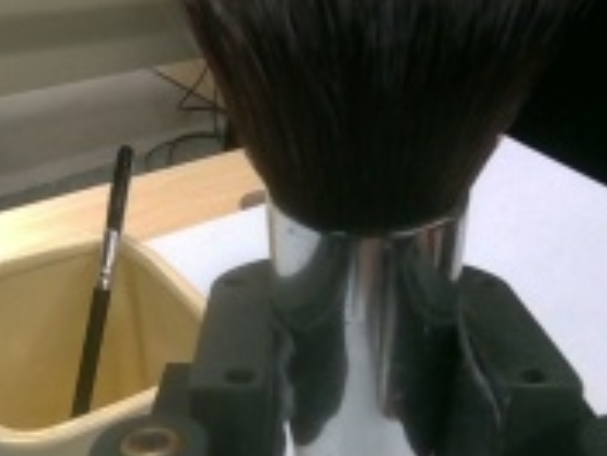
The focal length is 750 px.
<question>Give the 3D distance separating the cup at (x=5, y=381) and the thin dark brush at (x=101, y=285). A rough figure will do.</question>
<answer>52 mm</answer>
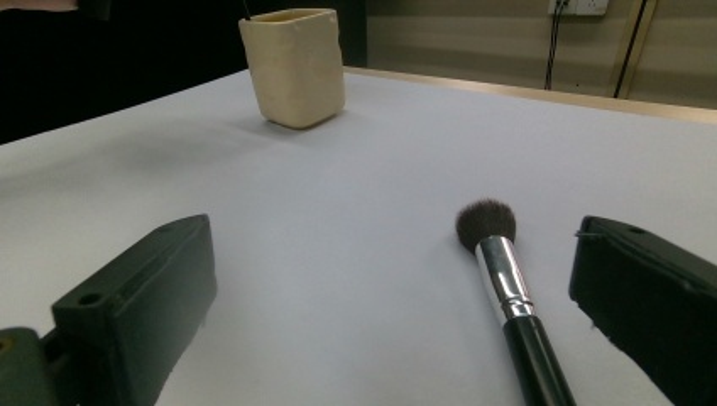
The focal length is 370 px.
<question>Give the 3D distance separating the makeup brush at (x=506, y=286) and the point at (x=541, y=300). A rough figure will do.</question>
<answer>26 mm</answer>
